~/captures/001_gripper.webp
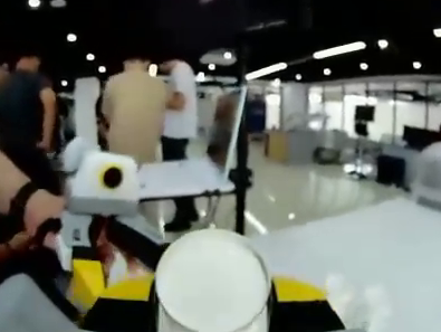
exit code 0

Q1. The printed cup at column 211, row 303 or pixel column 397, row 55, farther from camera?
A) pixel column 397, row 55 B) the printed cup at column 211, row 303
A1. A) pixel column 397, row 55

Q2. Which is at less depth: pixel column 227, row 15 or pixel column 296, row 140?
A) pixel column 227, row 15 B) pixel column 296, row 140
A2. A) pixel column 227, row 15

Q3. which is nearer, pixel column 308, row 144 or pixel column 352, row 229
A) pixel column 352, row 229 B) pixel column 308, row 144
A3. A) pixel column 352, row 229

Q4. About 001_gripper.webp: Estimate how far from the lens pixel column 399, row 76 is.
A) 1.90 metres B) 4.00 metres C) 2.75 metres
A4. B) 4.00 metres

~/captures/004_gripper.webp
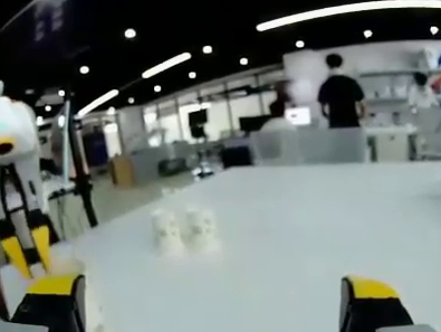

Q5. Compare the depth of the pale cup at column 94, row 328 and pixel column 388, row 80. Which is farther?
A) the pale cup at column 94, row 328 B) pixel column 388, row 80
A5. B) pixel column 388, row 80

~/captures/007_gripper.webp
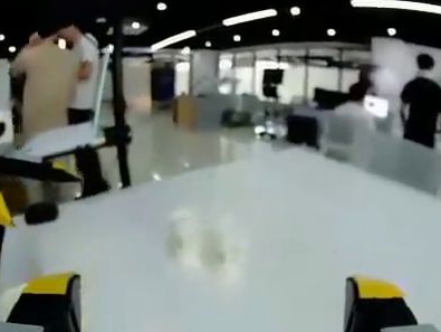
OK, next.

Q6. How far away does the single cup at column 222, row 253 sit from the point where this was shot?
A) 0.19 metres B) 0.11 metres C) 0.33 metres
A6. C) 0.33 metres

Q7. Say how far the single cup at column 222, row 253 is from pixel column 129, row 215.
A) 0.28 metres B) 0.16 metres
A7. A) 0.28 metres

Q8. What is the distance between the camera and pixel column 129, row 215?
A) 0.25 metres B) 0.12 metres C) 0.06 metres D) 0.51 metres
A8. D) 0.51 metres

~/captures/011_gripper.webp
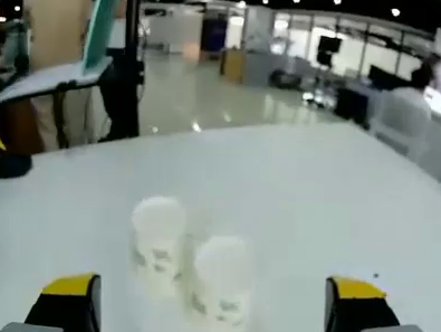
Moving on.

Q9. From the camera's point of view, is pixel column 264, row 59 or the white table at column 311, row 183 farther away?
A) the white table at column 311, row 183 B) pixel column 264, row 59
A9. B) pixel column 264, row 59

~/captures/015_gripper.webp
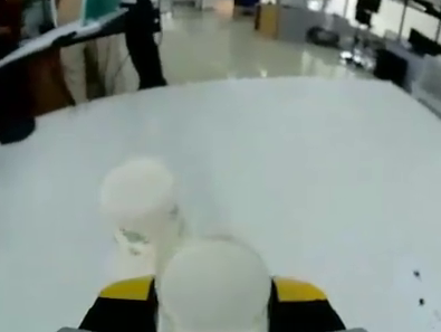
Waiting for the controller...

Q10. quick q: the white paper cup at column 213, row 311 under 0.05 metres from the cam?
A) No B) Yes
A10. A) No

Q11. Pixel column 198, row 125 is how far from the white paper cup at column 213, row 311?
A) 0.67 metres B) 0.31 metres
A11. B) 0.31 metres

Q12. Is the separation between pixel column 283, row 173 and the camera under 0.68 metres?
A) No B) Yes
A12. B) Yes

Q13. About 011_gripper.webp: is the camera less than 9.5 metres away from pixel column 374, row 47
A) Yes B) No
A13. A) Yes

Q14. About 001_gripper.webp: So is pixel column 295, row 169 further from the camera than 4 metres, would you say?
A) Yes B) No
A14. A) Yes

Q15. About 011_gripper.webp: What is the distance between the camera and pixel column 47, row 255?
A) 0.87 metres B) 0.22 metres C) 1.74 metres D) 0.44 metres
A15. B) 0.22 metres

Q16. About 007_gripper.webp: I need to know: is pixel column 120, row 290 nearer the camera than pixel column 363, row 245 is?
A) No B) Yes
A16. B) Yes

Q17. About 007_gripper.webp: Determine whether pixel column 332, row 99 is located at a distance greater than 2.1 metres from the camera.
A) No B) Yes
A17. B) Yes

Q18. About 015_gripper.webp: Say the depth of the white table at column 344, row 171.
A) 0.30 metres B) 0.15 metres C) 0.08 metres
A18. A) 0.30 metres

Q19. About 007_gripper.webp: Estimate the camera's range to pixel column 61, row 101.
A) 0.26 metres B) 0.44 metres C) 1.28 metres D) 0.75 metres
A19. C) 1.28 metres

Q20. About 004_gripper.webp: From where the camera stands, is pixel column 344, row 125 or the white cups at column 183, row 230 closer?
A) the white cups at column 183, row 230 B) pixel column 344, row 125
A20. A) the white cups at column 183, row 230

